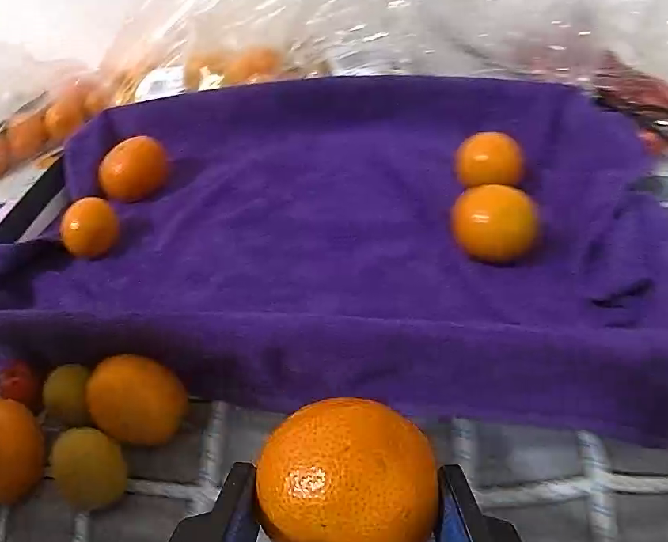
The depth of pixel 2,206 exceeds that of pixel 503,103 by 50 mm.
Between pixel 76,513 and pixel 466,264, the greater distance from the camera belongs to pixel 466,264.
The scene depth at pixel 618,532 is 108 mm.
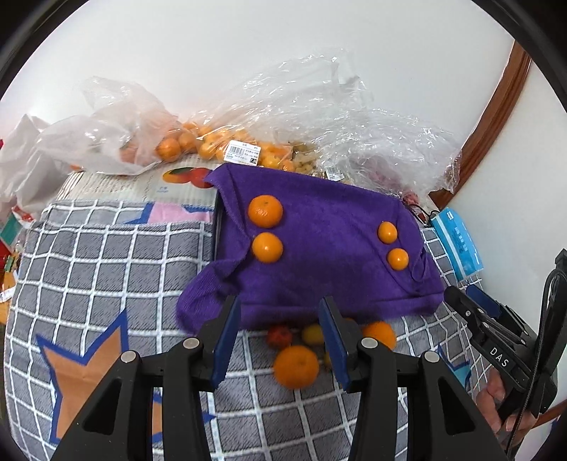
The depth of pixel 214,144 exceeds that of pixel 134,349 by 171 mm.
Between pixel 328,394 and pixel 370,298, the greater distance from the camera belongs to pixel 370,298.
The scene depth at pixel 340,88 is 315 mm.
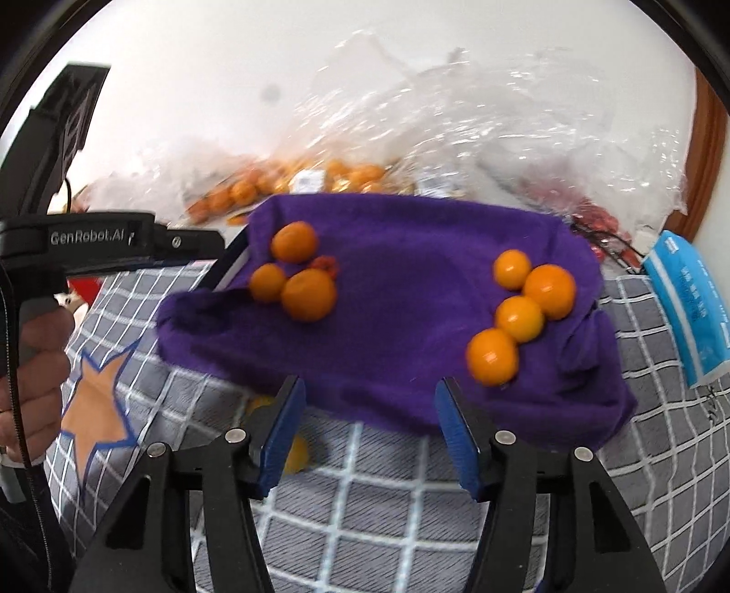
Between pixel 338,458 and pixel 245,292, the greater distance from the camera belongs to pixel 245,292.
The scene depth at pixel 433,431 is 146 mm.
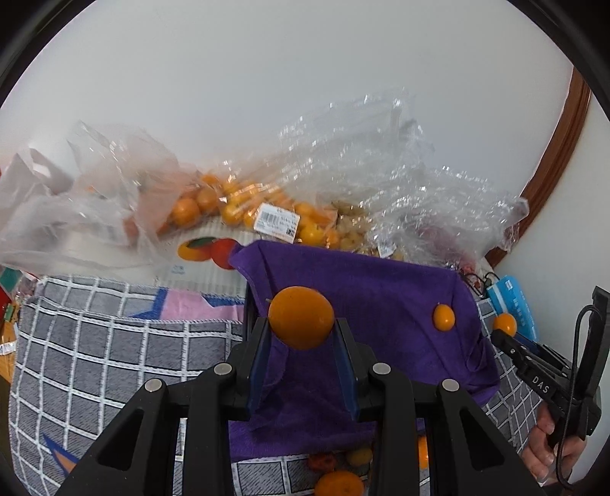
Between pixel 410,389 and pixel 437,277, the greater distance from the camera belongs to pixel 437,277.
The scene depth at pixel 384,316 is 270 mm.
